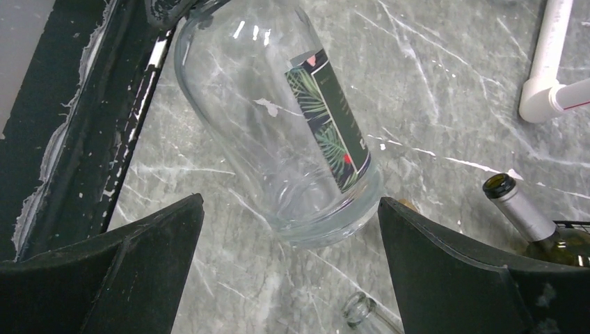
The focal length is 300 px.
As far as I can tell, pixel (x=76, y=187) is 297 mm from the camera.
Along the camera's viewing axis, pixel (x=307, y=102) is 165 mm out.
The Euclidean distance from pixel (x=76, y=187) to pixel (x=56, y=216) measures 33 mm.
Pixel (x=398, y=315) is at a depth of 320 mm.
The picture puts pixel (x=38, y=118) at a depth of 297 mm.
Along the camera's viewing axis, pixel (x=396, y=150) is 341 mm out.
